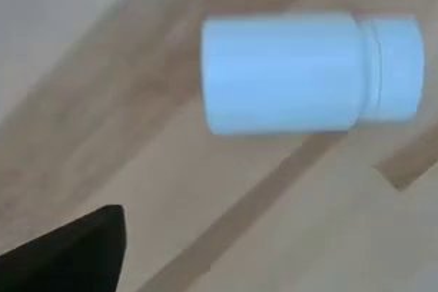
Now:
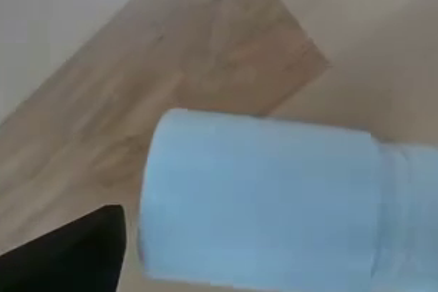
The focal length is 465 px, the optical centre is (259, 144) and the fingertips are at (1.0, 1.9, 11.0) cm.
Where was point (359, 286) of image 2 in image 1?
[350, 116]
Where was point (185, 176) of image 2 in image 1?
[229, 62]
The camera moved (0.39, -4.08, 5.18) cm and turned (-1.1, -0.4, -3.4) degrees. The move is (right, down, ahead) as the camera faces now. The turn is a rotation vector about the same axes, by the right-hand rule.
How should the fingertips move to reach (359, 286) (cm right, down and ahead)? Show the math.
Match in image 1: (350, 116)
Lens distortion: small
Without the rotation = (350, 116) rotated by (1.1, 0.4, 3.4) degrees = (355, 113)
Parallax in y = 113 - 286 = -173 px
Pixels from centre = 113 - 144 = -31 px
Depth = (focal length * move down - pixels from centre * move ahead) / parallax = (465 * (-4.08) - (-31) * 5.18) / (-173) = (-1897.2 - (-160.58)) / (-173) = -1736.62 / (-173) = 10.0 cm
Right of the camera = (x - centre x) * depth / focal length = (359 - 259) * 10.0 / 465 = 2.2 cm
Down from the camera = (y - centre y) * depth / focal length = (286 - 144) * 10.0 / 465 = 3.1 cm
From the fingertips = (right, down, depth) - fingertips = (2.2, 3.1, 10.0) - (1.0, 1.9, 11.0) = (1.2, 1.2, -1.0) cm
If I closed now, would that point be between the fingertips? yes
